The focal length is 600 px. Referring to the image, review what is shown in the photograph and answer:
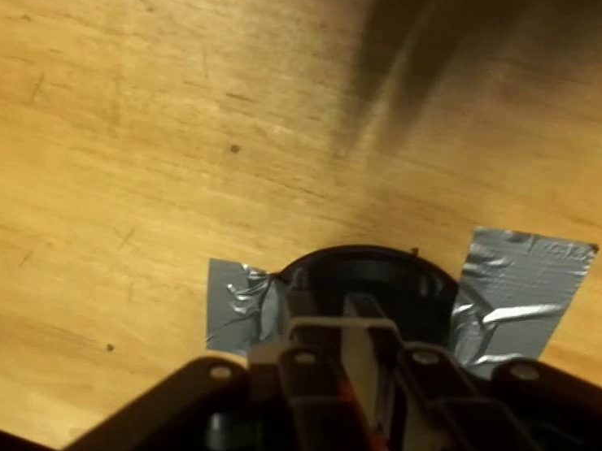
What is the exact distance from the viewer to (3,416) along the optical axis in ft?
1.466

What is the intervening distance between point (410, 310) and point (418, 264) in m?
0.021

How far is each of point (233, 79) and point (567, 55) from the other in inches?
4.73

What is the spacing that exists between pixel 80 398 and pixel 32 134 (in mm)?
220

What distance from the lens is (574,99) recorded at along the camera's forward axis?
0.231 meters

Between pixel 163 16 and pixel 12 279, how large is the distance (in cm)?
19.8

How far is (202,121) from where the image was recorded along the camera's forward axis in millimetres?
257

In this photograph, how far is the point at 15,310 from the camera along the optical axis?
359 millimetres

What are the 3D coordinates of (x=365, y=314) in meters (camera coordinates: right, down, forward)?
(0.016, 0.023, 0.155)

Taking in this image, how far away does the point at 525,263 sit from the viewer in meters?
0.280

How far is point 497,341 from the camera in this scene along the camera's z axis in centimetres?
31.2

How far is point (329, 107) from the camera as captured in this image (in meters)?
0.245

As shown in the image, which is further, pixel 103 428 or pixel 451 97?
pixel 451 97

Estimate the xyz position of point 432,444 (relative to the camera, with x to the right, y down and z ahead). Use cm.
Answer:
(2.2, 3.8, 10.6)

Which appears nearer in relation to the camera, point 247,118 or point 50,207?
point 247,118

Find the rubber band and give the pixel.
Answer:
(344, 323)

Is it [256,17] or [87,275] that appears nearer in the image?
[256,17]

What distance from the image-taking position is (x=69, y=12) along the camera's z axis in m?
0.233
